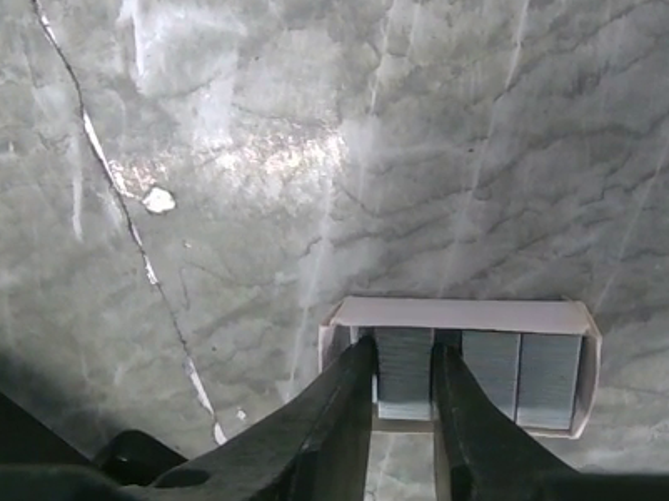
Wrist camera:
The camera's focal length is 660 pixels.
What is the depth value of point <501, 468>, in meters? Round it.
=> Looks like 0.08 m.
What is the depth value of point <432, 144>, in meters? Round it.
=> Looks like 0.13 m.
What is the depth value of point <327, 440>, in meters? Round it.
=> Looks like 0.09 m.
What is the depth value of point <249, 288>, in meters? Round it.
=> Looks like 0.16 m.
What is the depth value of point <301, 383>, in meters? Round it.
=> Looks like 0.17 m.
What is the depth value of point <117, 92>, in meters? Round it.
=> Looks like 0.14 m.
